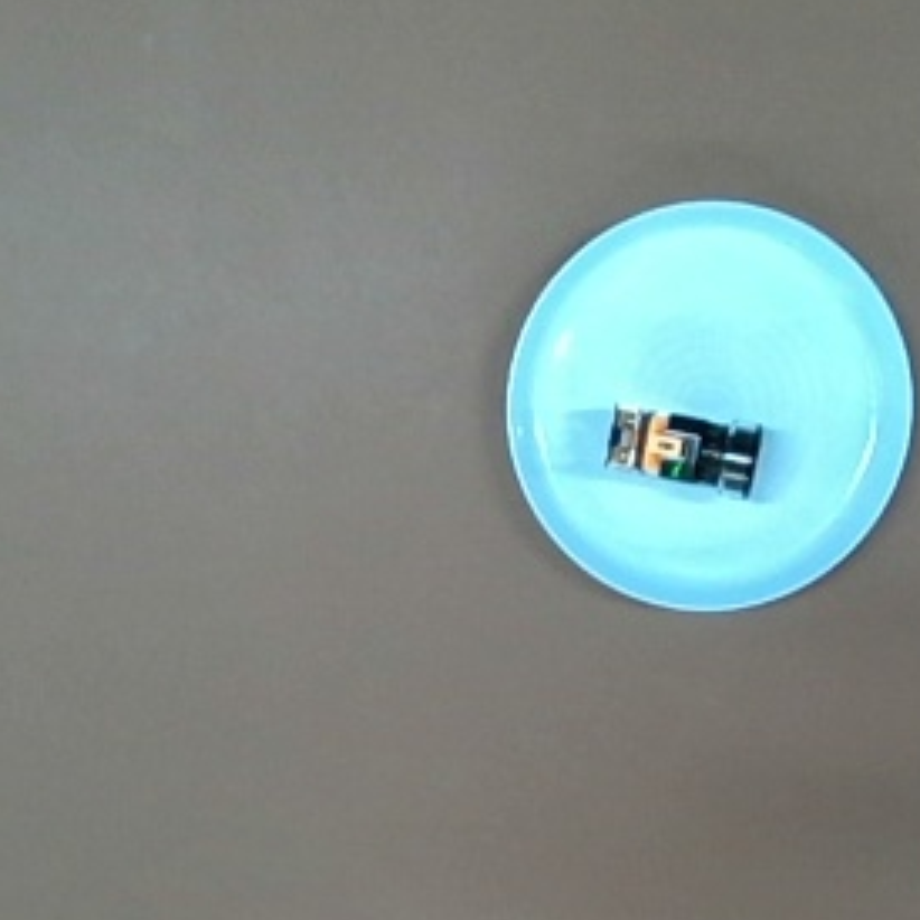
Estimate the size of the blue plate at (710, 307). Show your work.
Actual size ~ 18.6 cm
Edges: (710, 203), (710, 609)
Size in pixels = 609 - 203 = 406 px
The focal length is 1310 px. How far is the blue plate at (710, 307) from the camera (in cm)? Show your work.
Depth = focal length * actual size / size in pixels = 1310 * 18.6 / 406 = 60.0 cm
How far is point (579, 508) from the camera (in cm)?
61.9
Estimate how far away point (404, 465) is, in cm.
62.4
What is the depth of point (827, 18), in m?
0.586
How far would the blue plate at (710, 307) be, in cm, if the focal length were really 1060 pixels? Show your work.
Depth = focal length * actual size / size in pixels = 1060 * 18.6 / 406 = 48.6 cm
